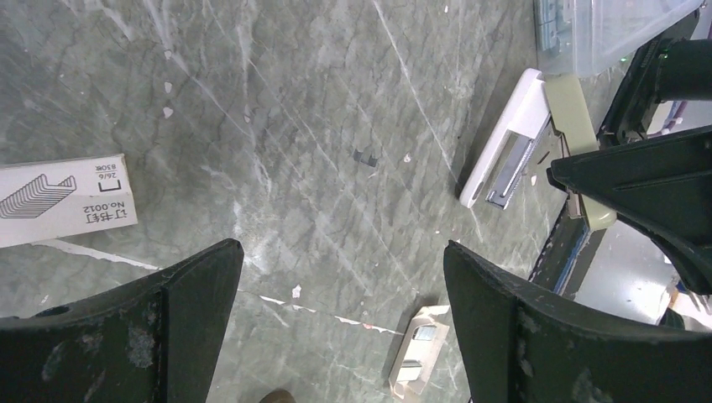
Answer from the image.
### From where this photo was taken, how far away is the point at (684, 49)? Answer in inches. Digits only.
14.8

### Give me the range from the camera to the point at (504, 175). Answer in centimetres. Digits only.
25.7

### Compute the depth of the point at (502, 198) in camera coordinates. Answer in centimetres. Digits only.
26.1

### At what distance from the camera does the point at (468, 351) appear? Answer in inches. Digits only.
4.5

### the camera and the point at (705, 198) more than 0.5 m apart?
No

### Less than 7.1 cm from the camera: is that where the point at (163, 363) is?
No

